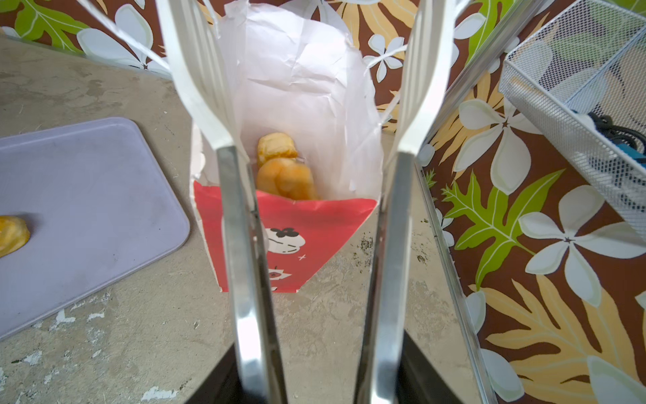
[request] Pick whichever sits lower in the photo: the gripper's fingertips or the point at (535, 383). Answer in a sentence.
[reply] The point at (535, 383) is lower in the photo.
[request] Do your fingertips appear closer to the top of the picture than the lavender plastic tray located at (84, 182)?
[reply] No.
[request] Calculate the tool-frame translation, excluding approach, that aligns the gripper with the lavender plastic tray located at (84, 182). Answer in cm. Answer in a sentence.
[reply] Move the gripper 35.9cm to the left and 4.0cm down.
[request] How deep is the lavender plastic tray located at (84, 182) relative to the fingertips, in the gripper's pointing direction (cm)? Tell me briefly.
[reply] 25.0cm more.
